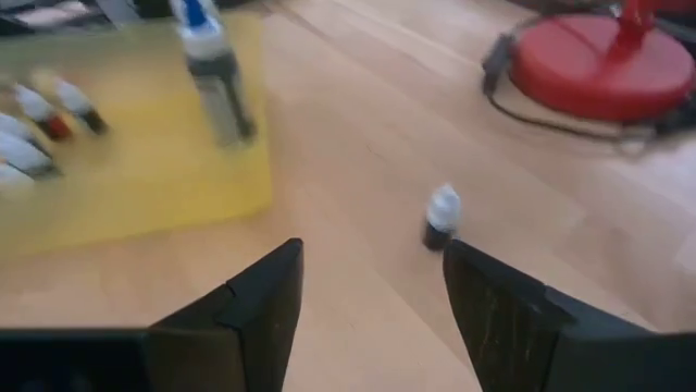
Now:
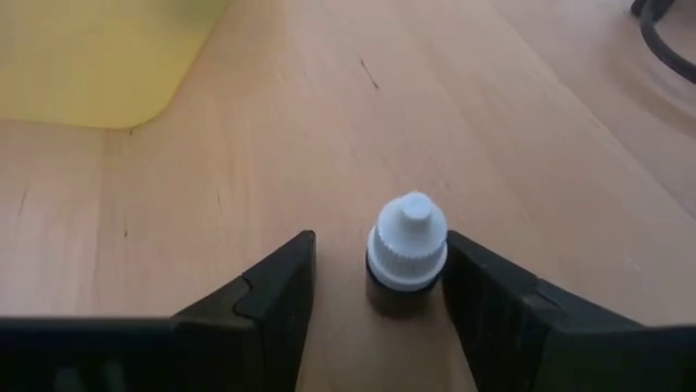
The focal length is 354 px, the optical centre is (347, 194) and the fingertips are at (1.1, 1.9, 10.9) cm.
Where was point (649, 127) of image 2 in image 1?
[514, 146]
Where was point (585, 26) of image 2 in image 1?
[464, 102]
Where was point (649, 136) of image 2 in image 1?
[516, 150]
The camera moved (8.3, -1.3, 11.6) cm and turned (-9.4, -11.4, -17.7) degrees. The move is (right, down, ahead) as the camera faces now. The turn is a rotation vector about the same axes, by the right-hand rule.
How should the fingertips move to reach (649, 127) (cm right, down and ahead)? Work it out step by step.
In image 1: (514, 146)
Lens distortion: small, but the parallax is too slight for a reliable depth
Depth ≈ 10.6 cm
Right of the camera ≈ 9.2 cm
Down from the camera ≈ -2.0 cm
From the fingertips = (right, down, depth) − fingertips = (9.2, -2.0, 10.6) − (1.1, 1.9, 10.9) = (8.1, -3.9, -0.3) cm
Would the fingertips close on that exact spot? no
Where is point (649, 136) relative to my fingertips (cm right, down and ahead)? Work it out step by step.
In image 1: (516, 150)
Lens distortion: small, but the parallax is too slight for a reliable depth
Depth ≈ 10.5 cm
Right of the camera = (x − centre x) × depth / focal length = (649 − 347) × 10.5 / 354 = 9.0 cm
Down from the camera = (y − centre y) × depth / focal length = (136 − 194) × 10.5 / 354 = -1.7 cm
From the fingertips = (right, down, depth) − fingertips = (9.0, -1.7, 10.5) − (1.1, 1.9, 10.9) = (7.9, -3.6, -0.4) cm
Would the fingertips close on that exact spot? no
